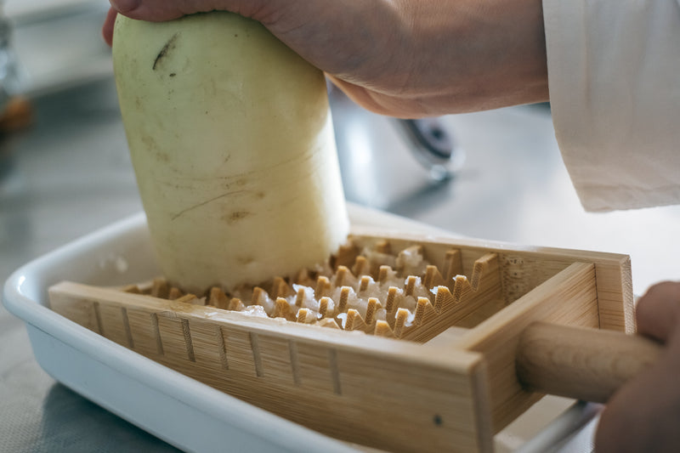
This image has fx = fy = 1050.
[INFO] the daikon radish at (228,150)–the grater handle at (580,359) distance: 16 cm
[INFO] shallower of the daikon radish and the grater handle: the grater handle
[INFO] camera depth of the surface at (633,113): 41 cm
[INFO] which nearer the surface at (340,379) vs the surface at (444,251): the surface at (340,379)
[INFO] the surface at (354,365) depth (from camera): 34 cm
